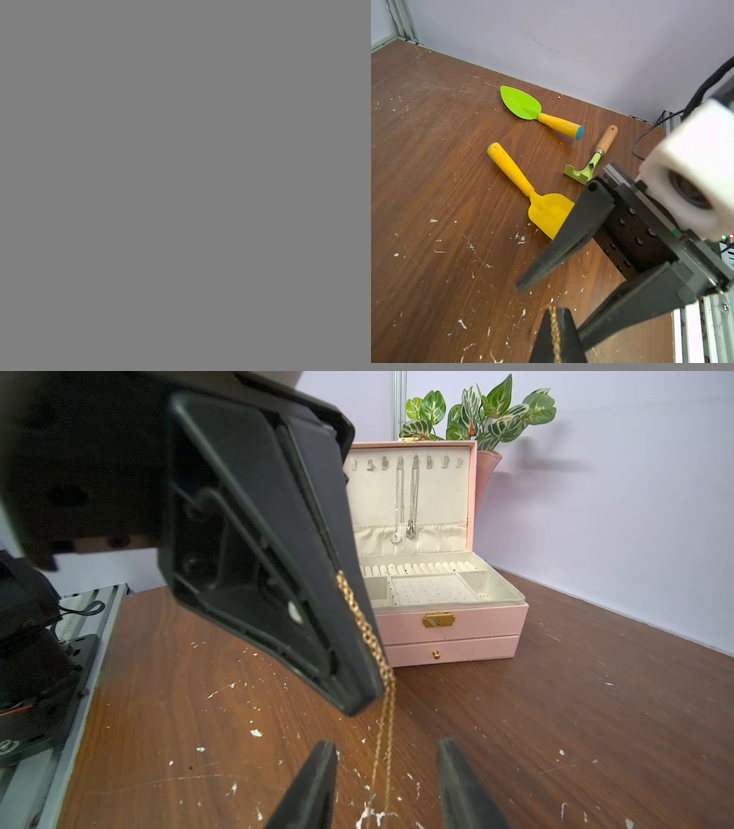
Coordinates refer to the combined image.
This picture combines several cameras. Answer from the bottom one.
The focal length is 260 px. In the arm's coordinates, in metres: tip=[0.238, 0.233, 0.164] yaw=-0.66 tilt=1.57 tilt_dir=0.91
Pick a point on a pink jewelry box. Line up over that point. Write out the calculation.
Pink jewelry box: at (468, 625)
Where the gripper would land: (374, 746)
Offset right in the image ≈ 0.115 m
Offset up in the image ≈ 0.209 m
Image right, in the arm's axes = (cos(yaw), sin(yaw)) = (cos(-0.66), sin(-0.66)) = (0.790, -0.613)
Image up, in the arm's axes = (-sin(yaw), cos(yaw)) = (0.613, 0.790)
Move = offset right × image right + offset up × image up = 0.115 × (0.790, -0.613) + 0.209 × (0.613, 0.790) = (0.219, 0.095) m
Target = tip + move = (0.238, 0.233) + (0.219, 0.095) = (0.457, 0.328) m
Length of the move = √(0.219² + 0.095²) = 0.239 m
Lined up already (within 0.02 m)? 0.239 ≥ 0.02, so no
